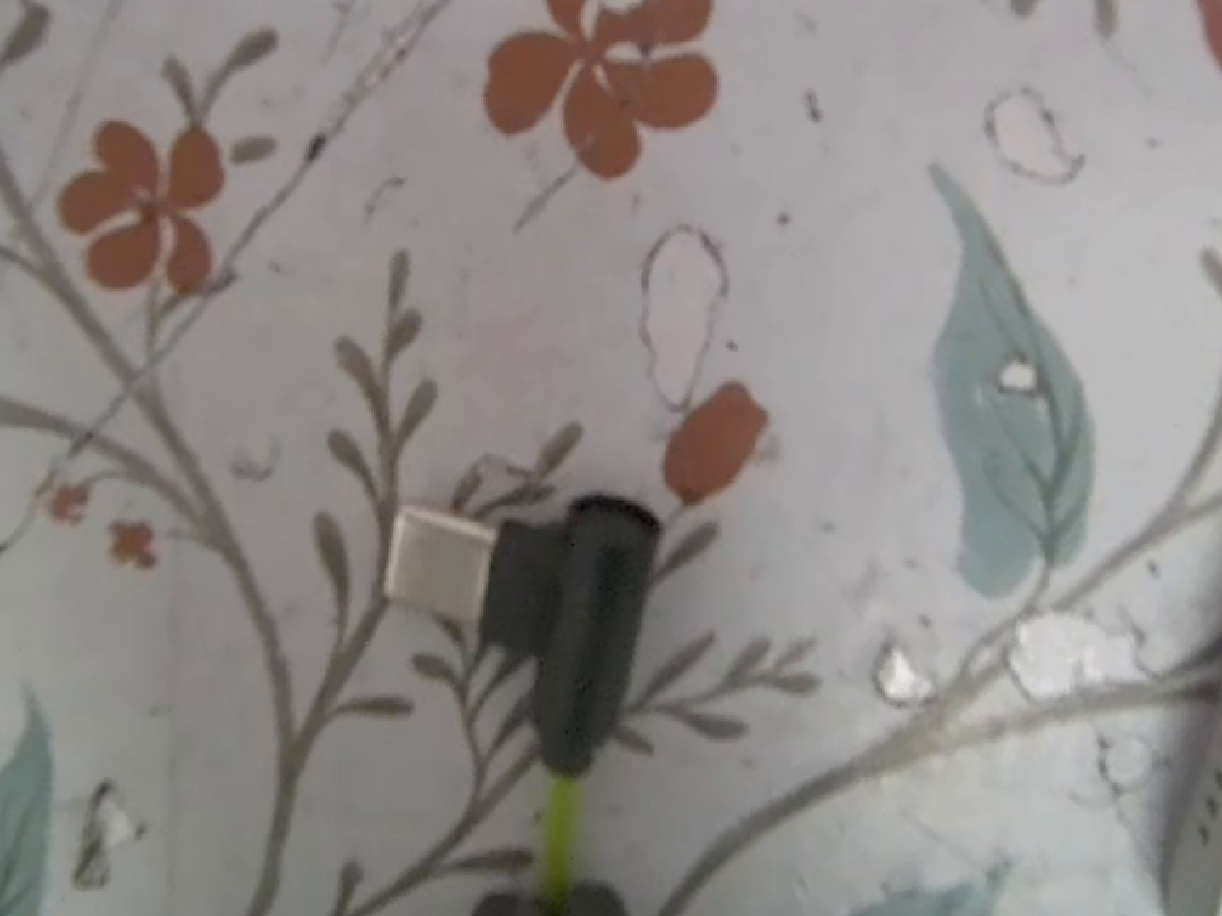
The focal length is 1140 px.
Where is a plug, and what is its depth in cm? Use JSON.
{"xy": [532, 583], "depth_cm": 9.1}
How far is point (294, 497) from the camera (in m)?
0.090
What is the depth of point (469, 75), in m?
0.085
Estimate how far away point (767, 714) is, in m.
0.093
